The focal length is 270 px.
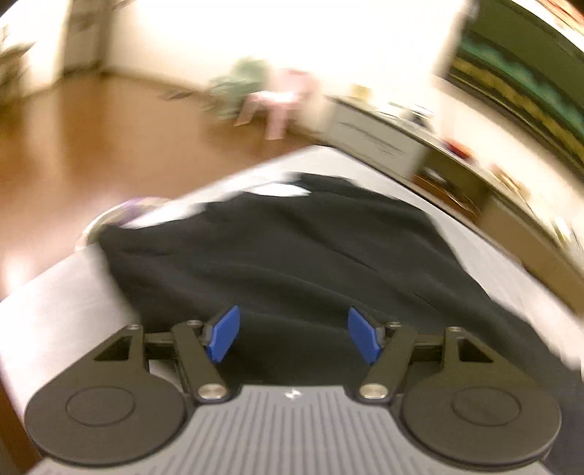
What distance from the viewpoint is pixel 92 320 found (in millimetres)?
171

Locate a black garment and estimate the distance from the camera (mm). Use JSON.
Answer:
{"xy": [292, 263], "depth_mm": 272}

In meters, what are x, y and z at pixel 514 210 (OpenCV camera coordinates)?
(1.232, -0.212, 1.179)

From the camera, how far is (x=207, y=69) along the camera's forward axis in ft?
6.865

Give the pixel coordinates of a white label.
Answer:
[277,190]

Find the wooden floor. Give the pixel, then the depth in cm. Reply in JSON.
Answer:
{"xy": [91, 146], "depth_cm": 113.1}

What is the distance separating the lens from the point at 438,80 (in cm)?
132.1

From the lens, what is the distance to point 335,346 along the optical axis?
0.206 metres

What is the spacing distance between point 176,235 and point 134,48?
12.711 feet

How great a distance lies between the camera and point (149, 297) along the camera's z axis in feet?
0.632

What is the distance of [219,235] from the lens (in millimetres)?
276

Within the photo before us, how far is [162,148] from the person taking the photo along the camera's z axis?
1287 mm

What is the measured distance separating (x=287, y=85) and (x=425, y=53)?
3.419 ft

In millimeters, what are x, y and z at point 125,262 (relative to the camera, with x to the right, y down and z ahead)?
(-152, 13, 210)

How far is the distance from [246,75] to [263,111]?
0.359 m

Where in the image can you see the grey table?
(55, 300)

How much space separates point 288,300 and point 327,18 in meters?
2.080

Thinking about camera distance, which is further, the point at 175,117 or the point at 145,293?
the point at 175,117

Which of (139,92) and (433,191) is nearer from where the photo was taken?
(433,191)

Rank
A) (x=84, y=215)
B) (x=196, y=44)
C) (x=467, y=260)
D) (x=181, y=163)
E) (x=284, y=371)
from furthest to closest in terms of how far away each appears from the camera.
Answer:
1. (x=196, y=44)
2. (x=181, y=163)
3. (x=84, y=215)
4. (x=467, y=260)
5. (x=284, y=371)

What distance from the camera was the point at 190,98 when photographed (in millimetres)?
2107
